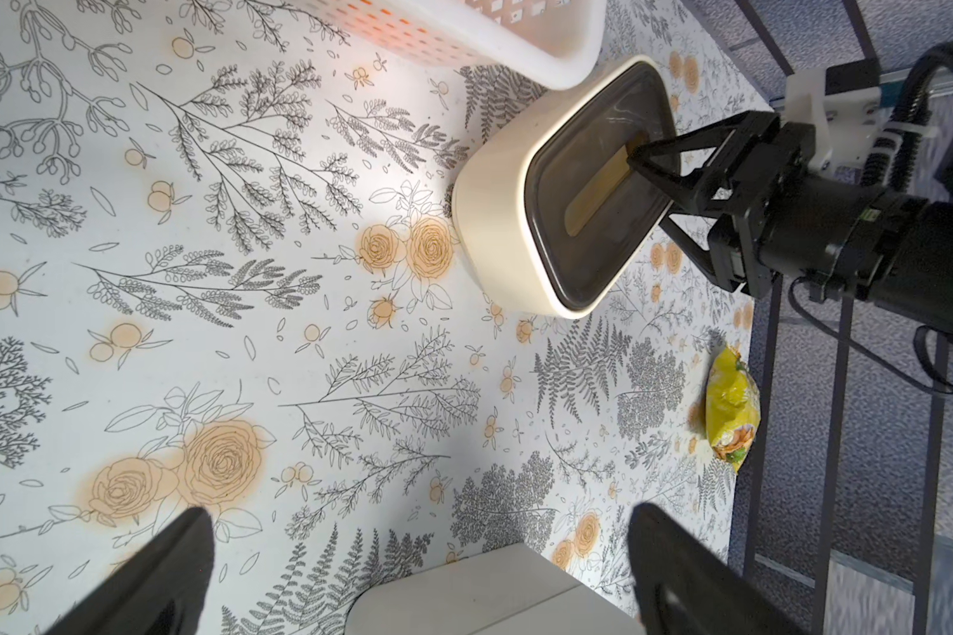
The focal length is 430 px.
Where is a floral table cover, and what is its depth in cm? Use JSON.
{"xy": [144, 301], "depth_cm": 19.9}
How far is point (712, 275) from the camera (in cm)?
32.0
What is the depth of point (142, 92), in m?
0.20
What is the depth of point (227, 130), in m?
0.22
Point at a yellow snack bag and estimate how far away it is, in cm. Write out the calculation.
Position in the image: (732, 393)
Opposite edges: (733, 349), (733, 465)
Size in pixels = 465 − 349 = 116 px
Real size ≈ 14.5 cm
Distance = focal length × real size / size in pixels = 430 × 14.5 / 116 = 53.8 cm
